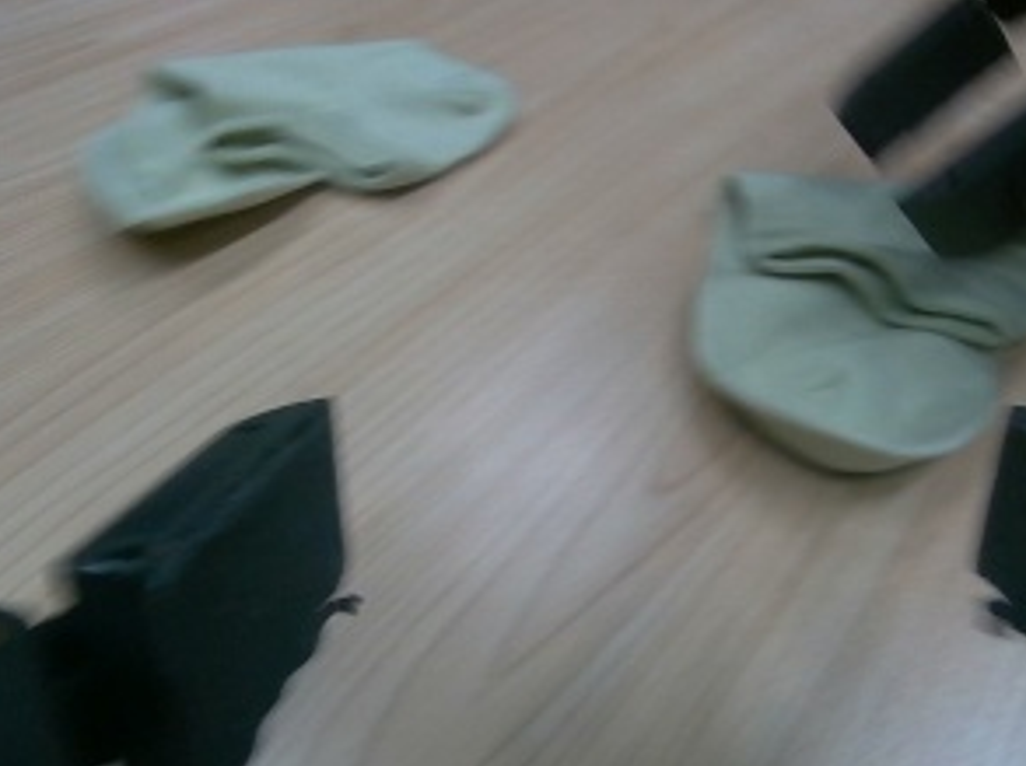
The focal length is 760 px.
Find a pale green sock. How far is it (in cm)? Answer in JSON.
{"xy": [362, 117], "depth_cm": 24.5}
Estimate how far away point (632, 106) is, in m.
0.275
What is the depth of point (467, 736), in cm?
12.8
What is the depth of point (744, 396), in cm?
17.3
